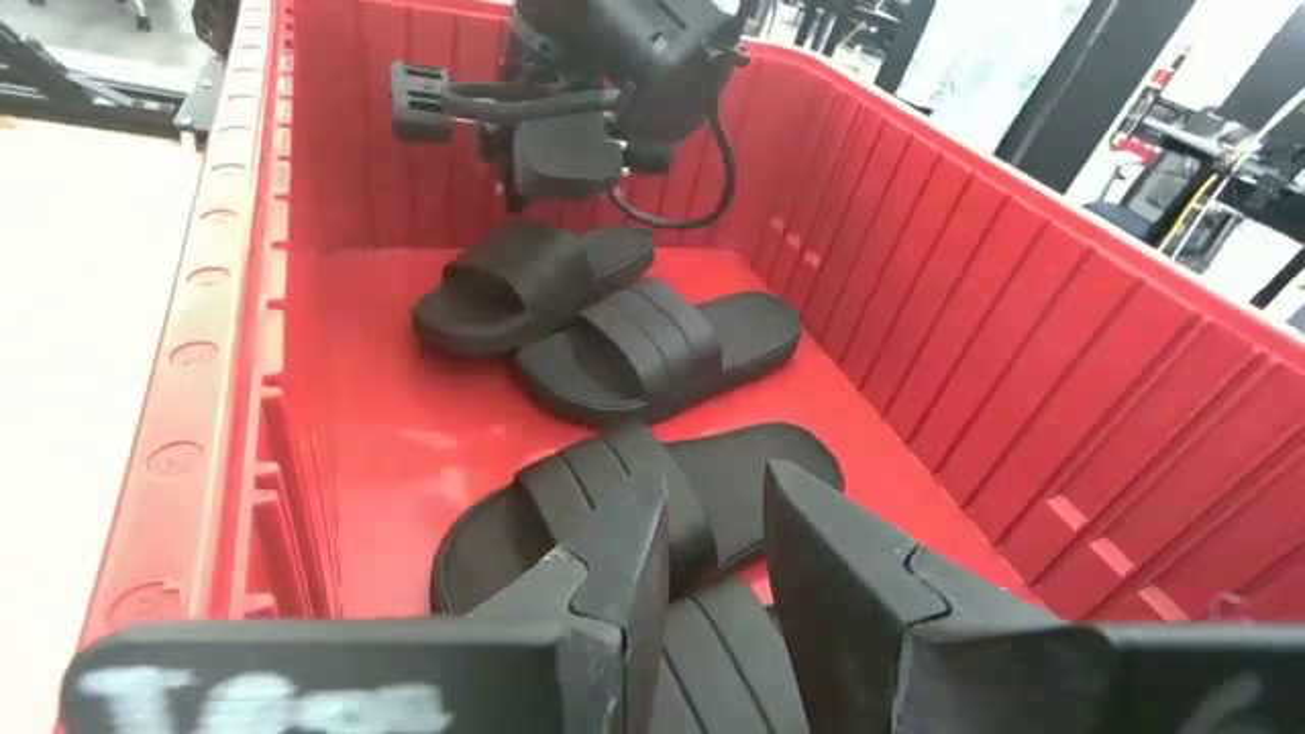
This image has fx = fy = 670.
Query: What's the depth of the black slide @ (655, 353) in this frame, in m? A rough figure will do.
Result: approx. 0.44 meters
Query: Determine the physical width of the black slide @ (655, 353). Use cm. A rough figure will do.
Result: approx. 10 centimeters
